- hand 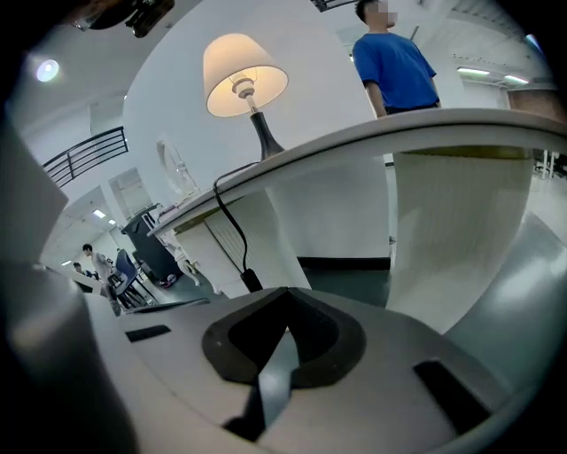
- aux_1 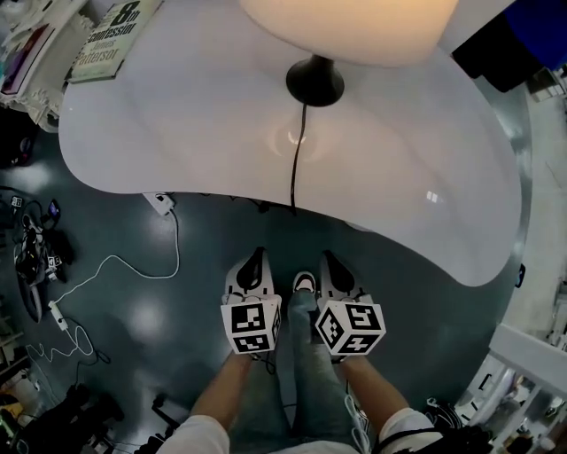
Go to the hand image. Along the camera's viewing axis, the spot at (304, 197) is 72 cm out.
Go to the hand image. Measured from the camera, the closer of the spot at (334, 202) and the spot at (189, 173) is the spot at (334, 202).
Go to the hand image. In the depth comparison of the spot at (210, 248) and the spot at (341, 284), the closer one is the spot at (210, 248).
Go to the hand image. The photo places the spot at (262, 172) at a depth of 15 cm.
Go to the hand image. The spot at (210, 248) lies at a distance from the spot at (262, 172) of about 34 cm.
